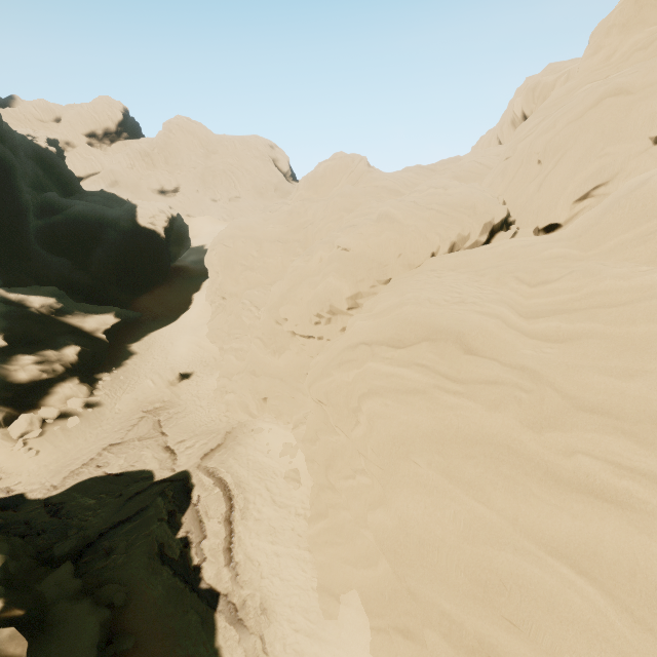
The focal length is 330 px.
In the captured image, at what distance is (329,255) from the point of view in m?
18.5

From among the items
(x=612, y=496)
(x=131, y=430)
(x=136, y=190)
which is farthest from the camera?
(x=136, y=190)

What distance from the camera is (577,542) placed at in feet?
22.3

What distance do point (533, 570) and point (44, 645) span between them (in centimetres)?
1480

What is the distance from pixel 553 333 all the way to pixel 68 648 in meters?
17.6

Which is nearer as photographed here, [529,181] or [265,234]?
[529,181]

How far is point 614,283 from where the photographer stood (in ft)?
29.4

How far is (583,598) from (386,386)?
19.1 ft

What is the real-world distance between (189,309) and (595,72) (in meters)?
41.7

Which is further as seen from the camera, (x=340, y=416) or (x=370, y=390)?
(x=340, y=416)

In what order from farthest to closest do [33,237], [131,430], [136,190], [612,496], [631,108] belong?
[136,190], [33,237], [131,430], [631,108], [612,496]

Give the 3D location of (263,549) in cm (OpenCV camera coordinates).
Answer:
(-283, 959, 1424)

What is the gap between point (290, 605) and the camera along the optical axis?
12.1 m

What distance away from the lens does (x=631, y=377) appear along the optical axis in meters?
7.54

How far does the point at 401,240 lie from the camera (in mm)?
15609

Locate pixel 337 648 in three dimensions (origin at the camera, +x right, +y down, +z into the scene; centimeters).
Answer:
(28, 1024, 1052)

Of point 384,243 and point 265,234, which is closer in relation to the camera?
point 384,243

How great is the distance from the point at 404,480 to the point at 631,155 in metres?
16.2

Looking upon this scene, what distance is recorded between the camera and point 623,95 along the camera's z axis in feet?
46.6

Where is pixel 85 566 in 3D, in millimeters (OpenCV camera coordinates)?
(-10278, 10060, 13906)

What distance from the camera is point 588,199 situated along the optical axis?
14.7 m

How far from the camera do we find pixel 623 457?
22.6ft

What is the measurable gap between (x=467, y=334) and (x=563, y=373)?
2.41 m
